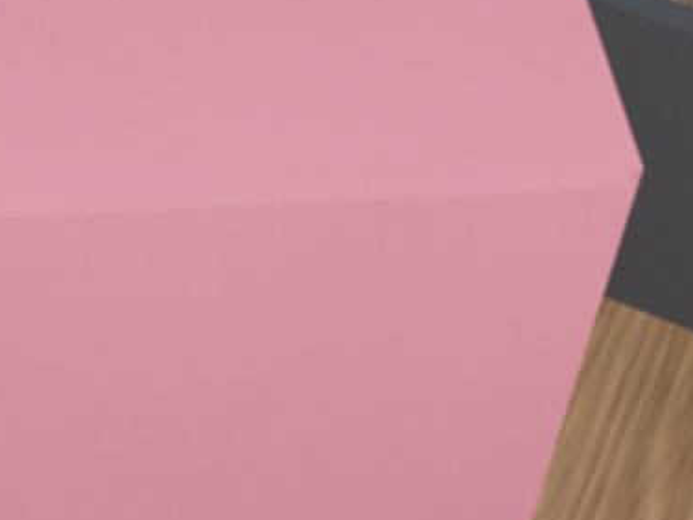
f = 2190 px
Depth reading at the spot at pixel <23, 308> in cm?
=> 48.8
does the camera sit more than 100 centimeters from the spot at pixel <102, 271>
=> no
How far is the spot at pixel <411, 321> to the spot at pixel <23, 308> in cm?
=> 9.2
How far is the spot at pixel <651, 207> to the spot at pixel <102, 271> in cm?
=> 81.6
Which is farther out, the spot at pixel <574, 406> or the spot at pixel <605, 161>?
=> spot at pixel <574, 406>
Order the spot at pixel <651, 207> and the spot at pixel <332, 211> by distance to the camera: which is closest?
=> spot at pixel <332, 211>
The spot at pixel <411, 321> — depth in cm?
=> 51.5
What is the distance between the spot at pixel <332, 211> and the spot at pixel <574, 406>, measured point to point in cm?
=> 81.1
